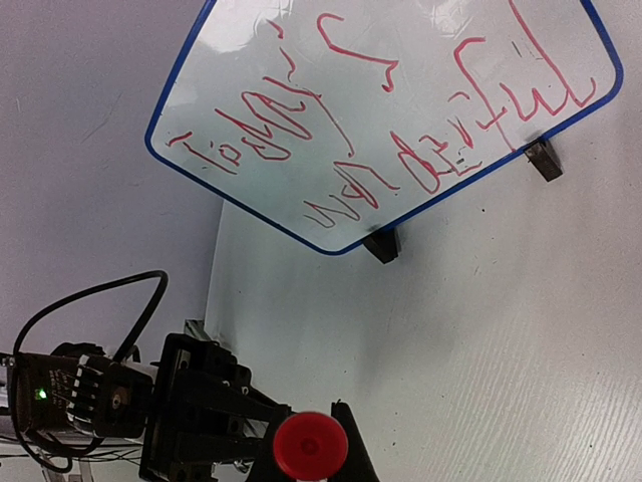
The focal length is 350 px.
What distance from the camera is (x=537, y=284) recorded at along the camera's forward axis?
19.7 cm

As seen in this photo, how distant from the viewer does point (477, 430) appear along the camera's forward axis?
212mm

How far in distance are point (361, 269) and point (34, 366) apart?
0.29 metres

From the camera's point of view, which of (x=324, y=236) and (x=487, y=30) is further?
(x=324, y=236)

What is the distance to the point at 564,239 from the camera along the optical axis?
0.604ft

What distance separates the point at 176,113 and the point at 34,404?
0.22m

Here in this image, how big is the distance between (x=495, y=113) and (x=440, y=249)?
0.12 metres

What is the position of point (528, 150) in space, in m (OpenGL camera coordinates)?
(0.136, 0.059, -0.184)

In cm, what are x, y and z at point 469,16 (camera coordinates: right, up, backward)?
(8.0, 11.6, -13.7)

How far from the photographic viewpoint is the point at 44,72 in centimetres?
45.9

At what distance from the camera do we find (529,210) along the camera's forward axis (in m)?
0.21

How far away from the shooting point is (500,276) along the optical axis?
0.22 meters

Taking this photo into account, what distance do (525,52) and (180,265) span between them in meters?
0.68

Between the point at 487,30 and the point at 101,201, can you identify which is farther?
the point at 101,201

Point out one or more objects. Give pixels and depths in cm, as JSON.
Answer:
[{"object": "board", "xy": [346, 131], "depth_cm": 21.8}]

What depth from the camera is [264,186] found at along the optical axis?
278 millimetres

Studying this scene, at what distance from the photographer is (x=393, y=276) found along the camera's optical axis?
0.30 metres

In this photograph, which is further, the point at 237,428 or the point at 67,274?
the point at 67,274
